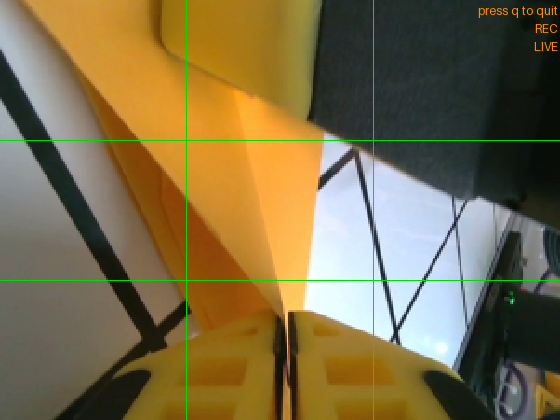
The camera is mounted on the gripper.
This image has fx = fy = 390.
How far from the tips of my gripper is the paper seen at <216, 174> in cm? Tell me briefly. The gap from the gripper tips to the paper seen at <216, 174> is around 4.1 centimetres.
